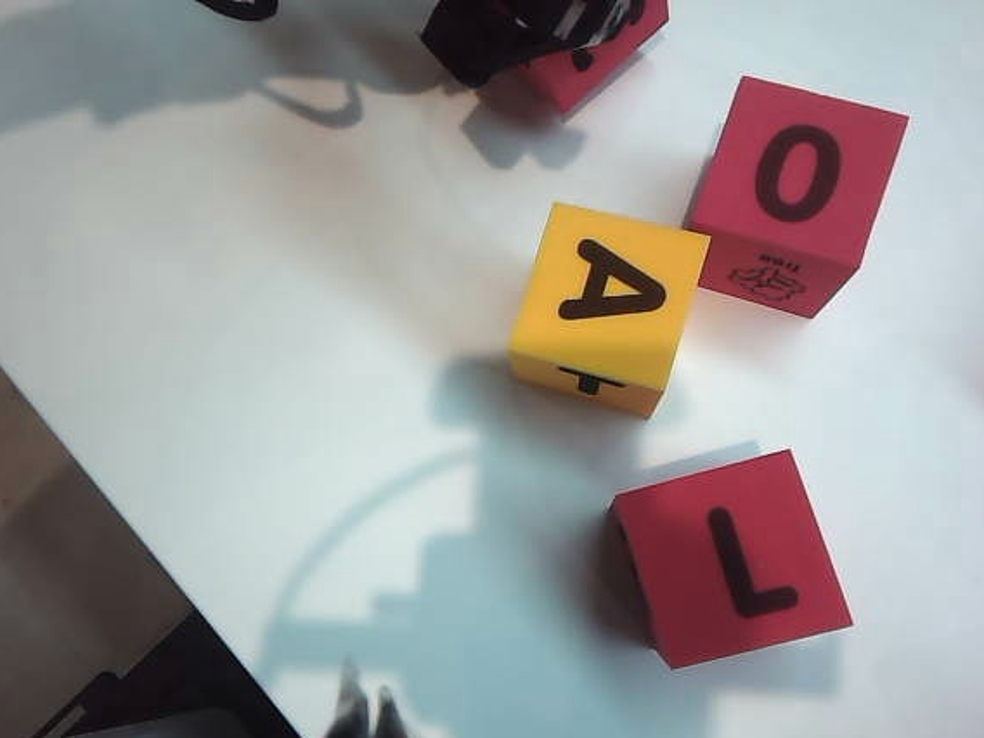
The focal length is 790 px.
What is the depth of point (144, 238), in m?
0.329
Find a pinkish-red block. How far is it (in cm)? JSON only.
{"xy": [787, 203], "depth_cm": 23.6}
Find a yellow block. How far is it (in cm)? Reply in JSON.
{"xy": [614, 278], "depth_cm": 24.1}
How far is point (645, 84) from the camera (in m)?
0.304
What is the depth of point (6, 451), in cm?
120.2
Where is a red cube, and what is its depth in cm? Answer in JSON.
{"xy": [730, 553], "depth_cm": 22.2}
